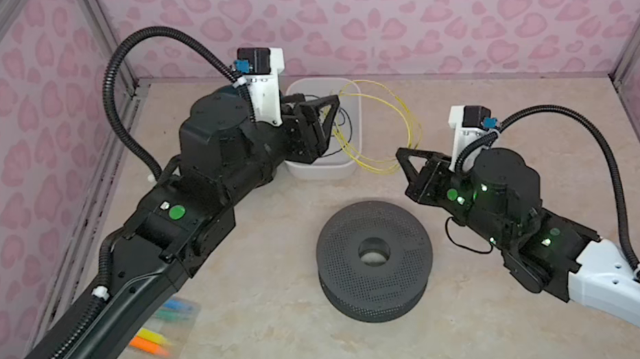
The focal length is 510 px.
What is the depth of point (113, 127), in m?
0.48
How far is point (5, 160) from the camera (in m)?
0.85
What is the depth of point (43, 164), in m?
0.95
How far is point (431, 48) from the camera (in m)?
1.20
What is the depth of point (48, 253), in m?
0.96
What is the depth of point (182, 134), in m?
0.49
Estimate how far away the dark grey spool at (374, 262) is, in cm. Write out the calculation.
Edges: (315, 262), (433, 262)
True size ≈ 20.1 cm
Size in the image = 433 - 315 = 118 px
Distance from the camera = focal length · true size / size in the image = 510 · 20.1 / 118 = 86.9 cm
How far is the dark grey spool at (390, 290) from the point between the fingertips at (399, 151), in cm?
24.3
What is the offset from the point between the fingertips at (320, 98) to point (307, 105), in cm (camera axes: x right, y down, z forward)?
-1.0, 1.3, -8.9
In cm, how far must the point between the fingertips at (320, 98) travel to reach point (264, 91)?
10.9
